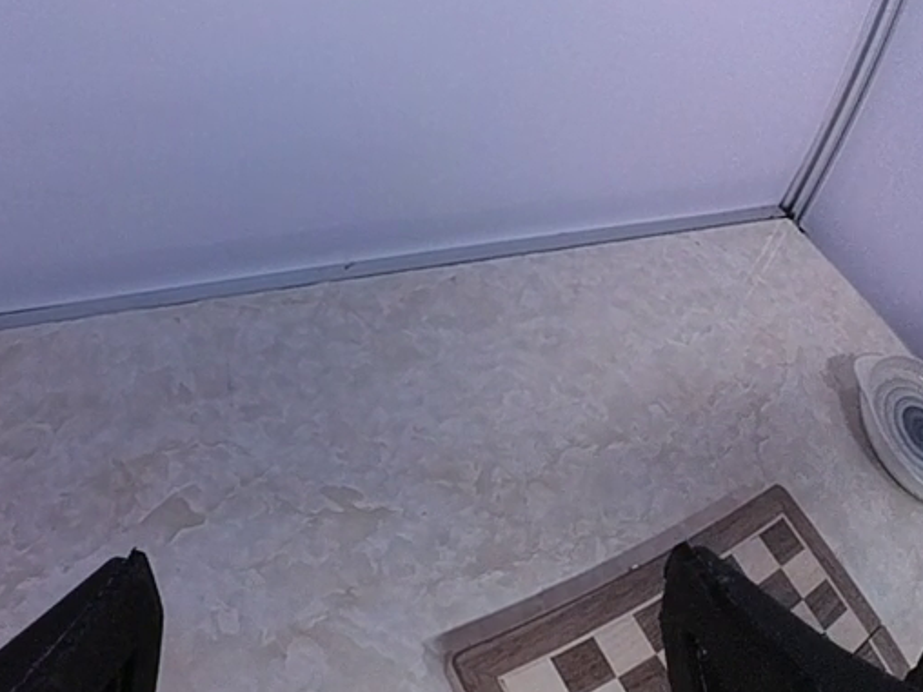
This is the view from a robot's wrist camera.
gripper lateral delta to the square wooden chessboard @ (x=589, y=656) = right: 10.9 cm
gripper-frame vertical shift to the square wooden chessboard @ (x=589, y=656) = down: 24.8 cm
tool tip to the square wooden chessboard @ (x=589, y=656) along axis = 12.4 cm
